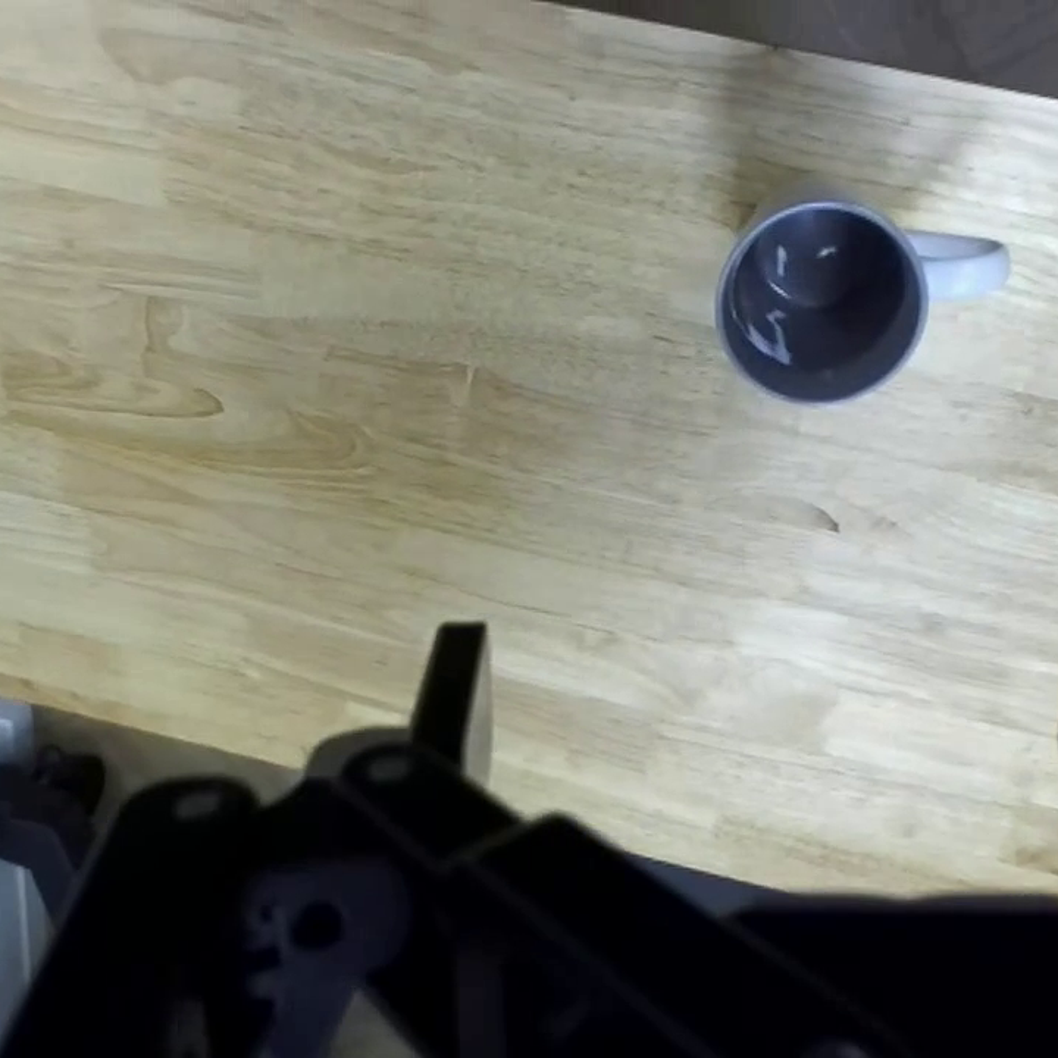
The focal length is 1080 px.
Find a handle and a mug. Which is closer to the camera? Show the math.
Handle: at (966, 262), depth ≈ 44.3 cm
Mug: at (835, 276), depth ≈ 54.4 cm
Compare the depths: 44.3 < 54.4
Answer: handle
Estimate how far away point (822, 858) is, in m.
0.728
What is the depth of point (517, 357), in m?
0.604
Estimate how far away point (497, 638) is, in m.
0.691
